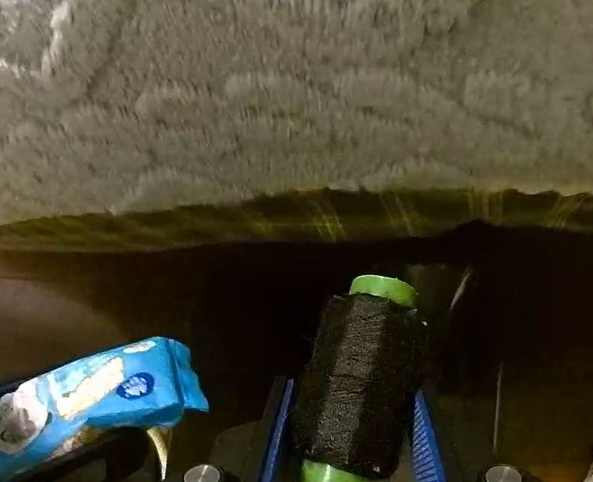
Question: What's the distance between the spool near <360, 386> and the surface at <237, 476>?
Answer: 1.4 inches

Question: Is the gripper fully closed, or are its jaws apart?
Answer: Open, with its jaws apart

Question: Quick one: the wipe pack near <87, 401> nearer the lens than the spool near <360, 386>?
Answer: no

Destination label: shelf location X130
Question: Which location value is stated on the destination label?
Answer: X130

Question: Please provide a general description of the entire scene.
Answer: A spool of black thread with bright green ends lies between the blue-lined jaws of a gripper. A shiny blue packet with printed markings is at the lower left on a dark surface. Across the top is a thick, pale, plush fabric with a patterned texture, with a yellowish-green striped edge beneath it.

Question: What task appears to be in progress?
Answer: Picking up or placing a spool of thread

